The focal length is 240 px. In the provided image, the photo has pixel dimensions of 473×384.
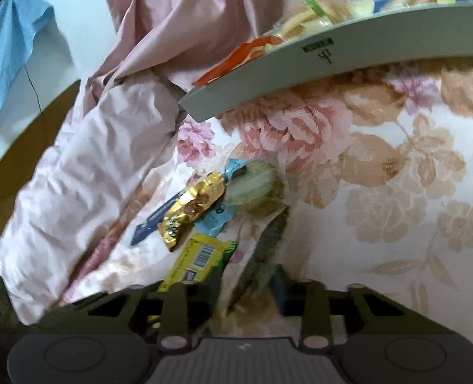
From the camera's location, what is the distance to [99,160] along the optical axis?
35.9 centimetres

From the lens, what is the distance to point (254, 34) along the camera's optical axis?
1.337 ft

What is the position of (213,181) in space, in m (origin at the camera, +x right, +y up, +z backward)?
(-0.025, 0.013, -0.273)

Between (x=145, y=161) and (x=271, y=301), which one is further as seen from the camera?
(x=145, y=161)

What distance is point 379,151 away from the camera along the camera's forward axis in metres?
0.164

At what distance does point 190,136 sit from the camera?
0.367 metres

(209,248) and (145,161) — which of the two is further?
(145,161)

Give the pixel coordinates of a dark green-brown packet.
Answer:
[265,245]

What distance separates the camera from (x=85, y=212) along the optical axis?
336 millimetres

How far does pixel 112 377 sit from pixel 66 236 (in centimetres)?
37.6

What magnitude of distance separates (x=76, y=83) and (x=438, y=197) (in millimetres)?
1537

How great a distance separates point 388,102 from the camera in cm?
15.7

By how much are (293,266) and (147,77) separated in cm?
43.3

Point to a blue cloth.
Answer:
(6, 52)

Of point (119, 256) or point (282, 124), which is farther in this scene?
point (119, 256)

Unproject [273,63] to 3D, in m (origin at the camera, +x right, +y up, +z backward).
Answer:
(0.028, 0.101, -0.169)

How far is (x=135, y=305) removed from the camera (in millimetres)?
71

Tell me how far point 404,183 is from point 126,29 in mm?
604

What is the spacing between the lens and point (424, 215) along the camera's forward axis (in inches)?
4.42
